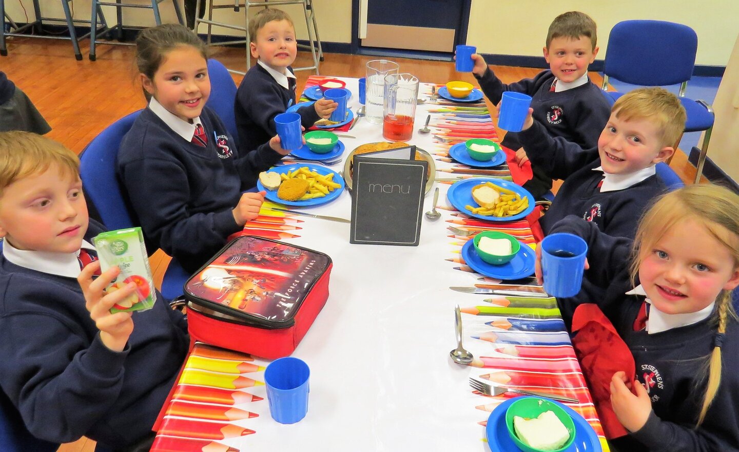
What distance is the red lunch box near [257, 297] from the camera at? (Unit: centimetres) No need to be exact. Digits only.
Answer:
110
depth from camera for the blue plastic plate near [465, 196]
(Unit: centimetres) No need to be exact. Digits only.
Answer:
156
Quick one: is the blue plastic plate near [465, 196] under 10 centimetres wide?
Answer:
no
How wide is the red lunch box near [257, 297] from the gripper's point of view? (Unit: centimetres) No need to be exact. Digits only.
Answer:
24
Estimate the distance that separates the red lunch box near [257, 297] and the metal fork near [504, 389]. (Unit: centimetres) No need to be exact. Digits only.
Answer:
42
